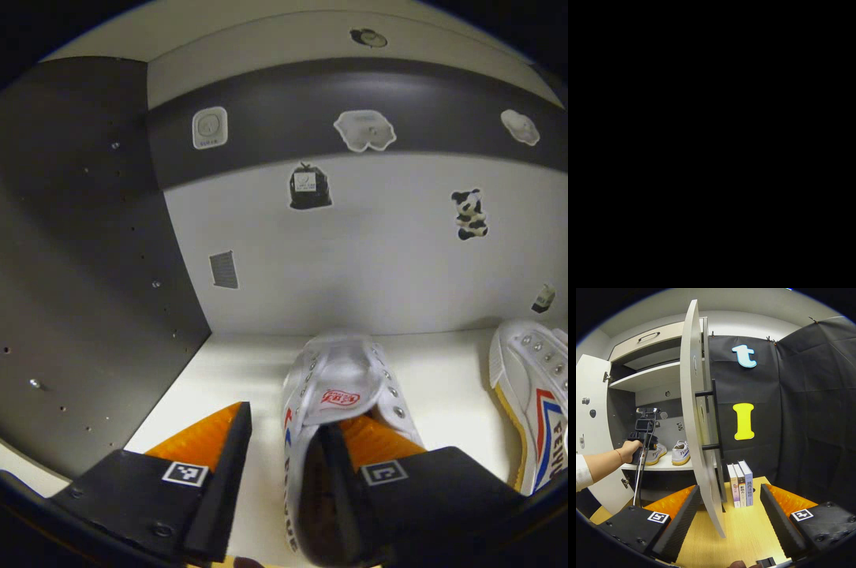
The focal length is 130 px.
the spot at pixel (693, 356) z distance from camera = 18.8 cm
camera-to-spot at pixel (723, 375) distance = 91.5 cm
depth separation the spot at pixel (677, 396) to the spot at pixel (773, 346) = 20.6 cm
